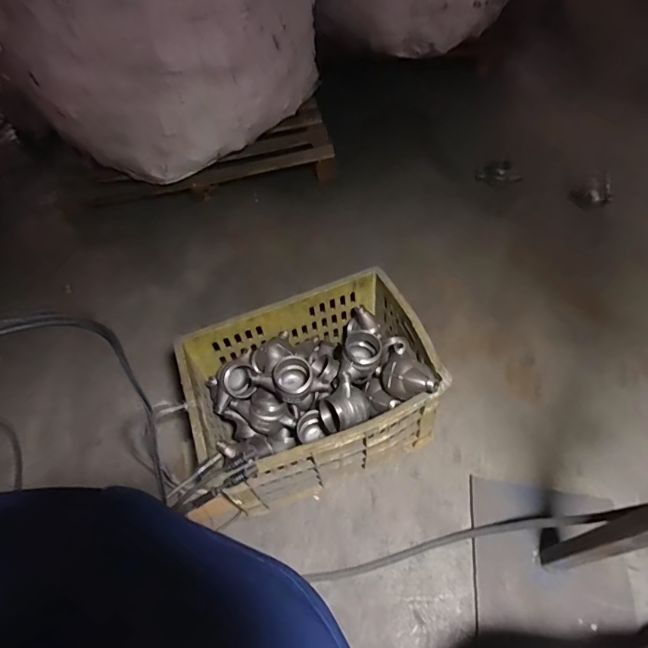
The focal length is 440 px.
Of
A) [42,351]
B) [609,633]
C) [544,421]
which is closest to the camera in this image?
[609,633]

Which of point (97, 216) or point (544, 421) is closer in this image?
point (544, 421)

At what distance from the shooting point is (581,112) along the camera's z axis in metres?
2.088

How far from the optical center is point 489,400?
3.758 feet

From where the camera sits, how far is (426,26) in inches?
70.11

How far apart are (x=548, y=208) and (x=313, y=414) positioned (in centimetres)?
108.5

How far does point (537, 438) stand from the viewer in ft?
3.543

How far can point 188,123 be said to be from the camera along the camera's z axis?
56.55 inches

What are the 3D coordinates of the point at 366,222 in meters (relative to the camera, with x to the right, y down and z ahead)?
(0.141, -0.338, 1.471)

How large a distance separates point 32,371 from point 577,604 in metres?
1.486

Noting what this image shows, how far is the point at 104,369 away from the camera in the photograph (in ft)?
4.170

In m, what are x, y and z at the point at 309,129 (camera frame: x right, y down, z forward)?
(-0.052, -0.724, 1.639)

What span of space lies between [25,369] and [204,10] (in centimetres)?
113.5

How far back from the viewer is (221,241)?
1509mm

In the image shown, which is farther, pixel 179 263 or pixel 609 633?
pixel 179 263

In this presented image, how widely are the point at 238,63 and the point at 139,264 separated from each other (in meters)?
0.717

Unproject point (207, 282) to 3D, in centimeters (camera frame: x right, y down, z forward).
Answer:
(-37.9, -13.4, 143.2)

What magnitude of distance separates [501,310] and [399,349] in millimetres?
484

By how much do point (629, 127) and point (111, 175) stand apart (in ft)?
7.349

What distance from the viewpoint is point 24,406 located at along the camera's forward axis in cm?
129.7

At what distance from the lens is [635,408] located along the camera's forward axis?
109.3cm

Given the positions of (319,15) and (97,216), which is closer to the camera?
(97,216)

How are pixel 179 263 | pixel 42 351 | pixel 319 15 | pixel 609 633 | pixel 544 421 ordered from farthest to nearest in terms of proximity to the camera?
1. pixel 319 15
2. pixel 179 263
3. pixel 42 351
4. pixel 544 421
5. pixel 609 633
